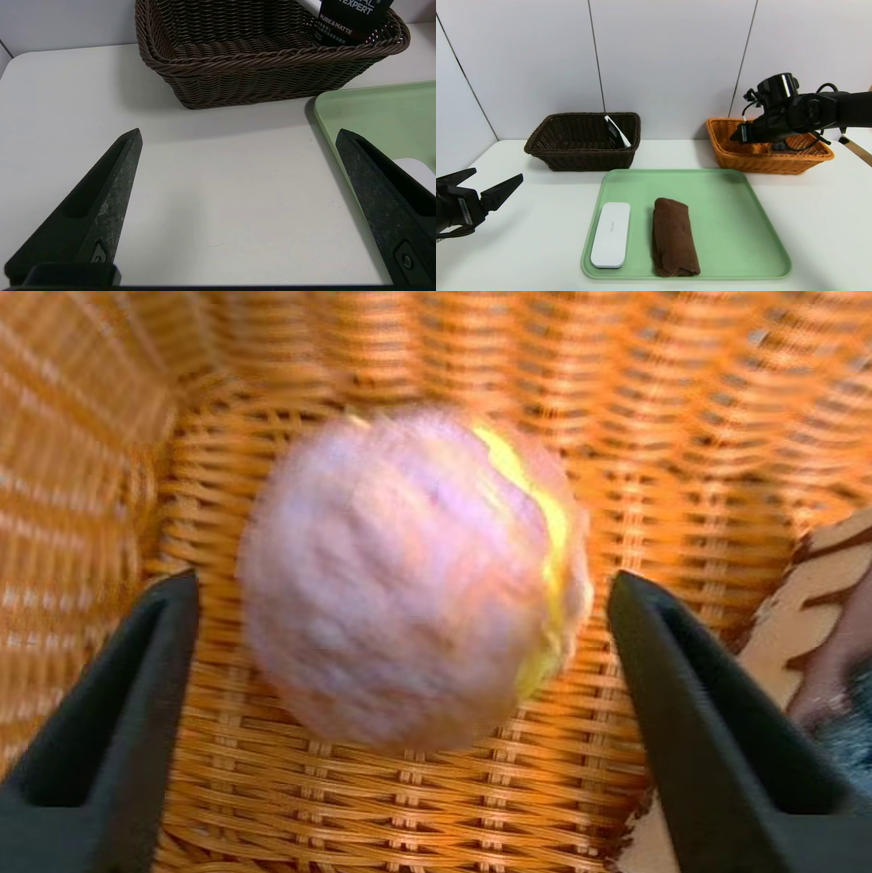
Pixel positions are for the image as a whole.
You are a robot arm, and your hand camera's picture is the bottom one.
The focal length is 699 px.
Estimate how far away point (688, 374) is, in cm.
16.5
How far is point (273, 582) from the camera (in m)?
0.134
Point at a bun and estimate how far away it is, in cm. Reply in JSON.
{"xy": [411, 577], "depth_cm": 12.5}
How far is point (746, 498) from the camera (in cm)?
18.4
